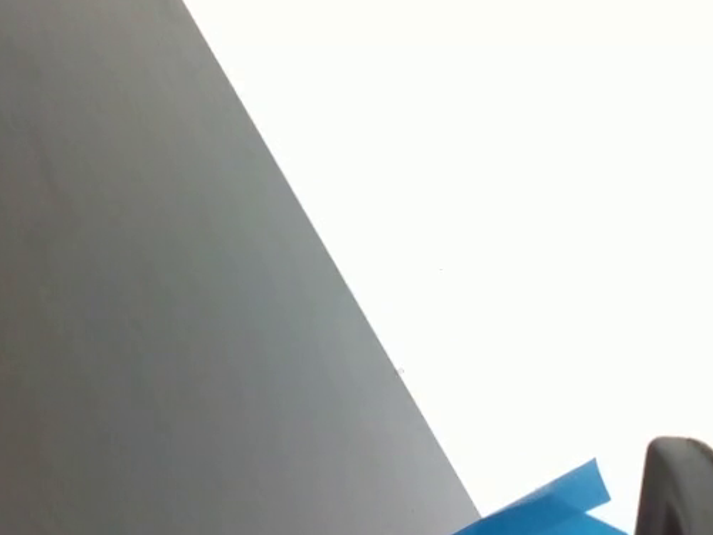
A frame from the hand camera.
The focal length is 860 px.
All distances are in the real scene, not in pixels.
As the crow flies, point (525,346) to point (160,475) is 43.5 centimetres.
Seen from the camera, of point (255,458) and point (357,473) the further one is point (357,473).
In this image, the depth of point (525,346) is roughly 69.1 centimetres.
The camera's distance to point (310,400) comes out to 47.7 centimetres.
